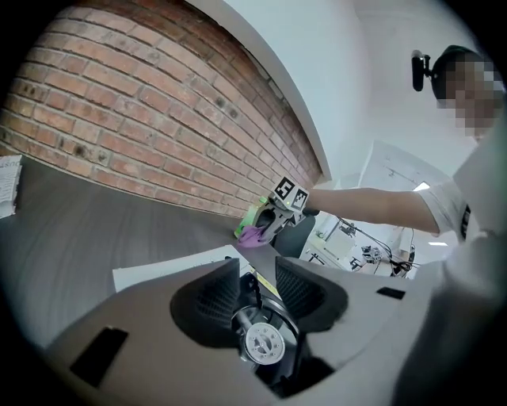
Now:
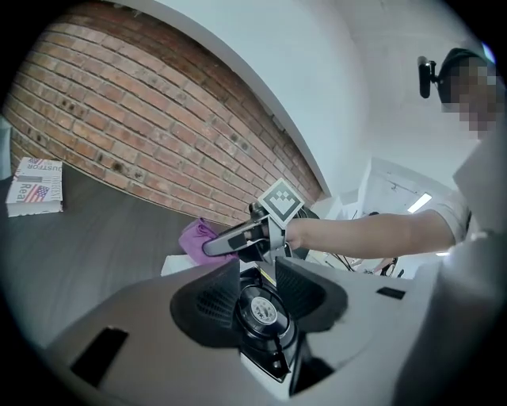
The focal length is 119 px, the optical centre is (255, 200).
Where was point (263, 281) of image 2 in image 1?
[261, 293]
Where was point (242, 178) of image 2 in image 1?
[232, 155]
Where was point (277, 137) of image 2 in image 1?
[274, 106]
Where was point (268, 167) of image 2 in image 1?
[264, 142]
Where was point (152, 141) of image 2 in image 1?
[116, 113]
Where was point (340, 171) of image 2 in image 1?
[342, 152]
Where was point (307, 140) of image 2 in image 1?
[311, 111]
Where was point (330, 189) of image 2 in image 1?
[331, 171]
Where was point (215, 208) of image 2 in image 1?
[198, 193]
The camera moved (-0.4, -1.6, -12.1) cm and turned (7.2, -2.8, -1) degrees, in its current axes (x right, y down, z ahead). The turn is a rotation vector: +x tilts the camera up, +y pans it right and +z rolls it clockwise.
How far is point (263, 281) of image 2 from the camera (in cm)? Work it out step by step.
Same point in image 1: (261, 293)
Lens distortion: too large to triangulate
Depth ≈ 29.9 cm
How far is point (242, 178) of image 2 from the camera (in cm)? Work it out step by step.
Same point in image 1: (232, 155)
Lens distortion: small
With the camera's turn undone = (232, 155) rotated by (-7.2, 2.8, 1) degrees = (239, 171)
Disparity in y = 171 - 178 = -7 px, too small to triangulate
Depth ≈ 66.2 cm
